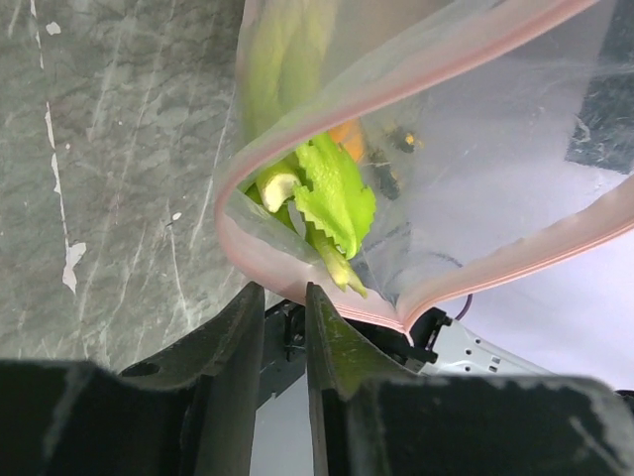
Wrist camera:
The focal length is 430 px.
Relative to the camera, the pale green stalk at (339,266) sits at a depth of 16.1 cm.
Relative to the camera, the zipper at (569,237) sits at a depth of 16.4 cm.
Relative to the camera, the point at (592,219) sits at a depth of 15.8 cm.
